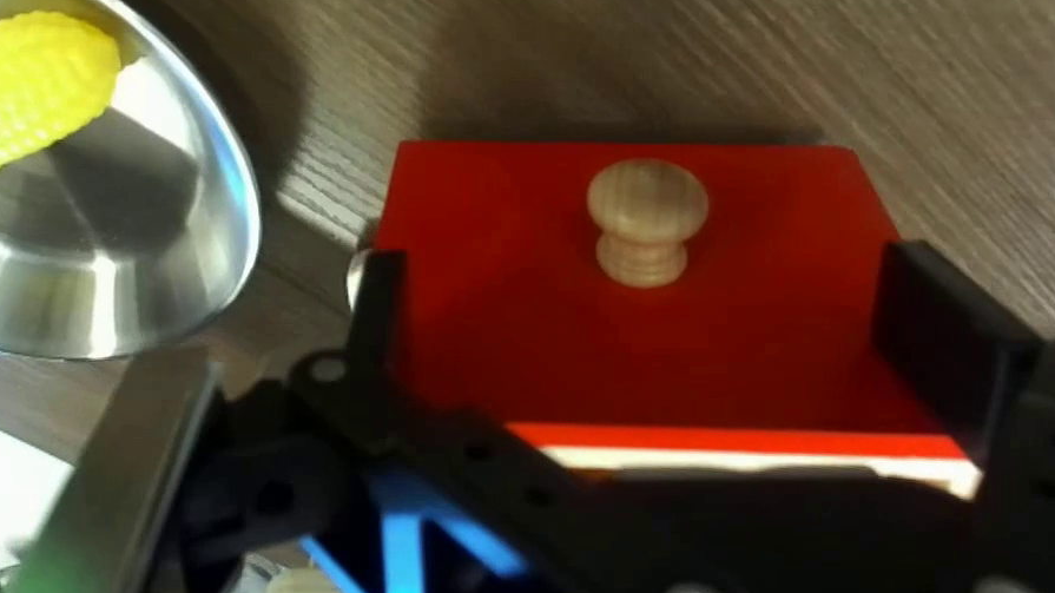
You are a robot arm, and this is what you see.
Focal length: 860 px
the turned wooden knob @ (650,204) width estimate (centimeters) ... 2
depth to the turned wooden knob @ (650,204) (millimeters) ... 173
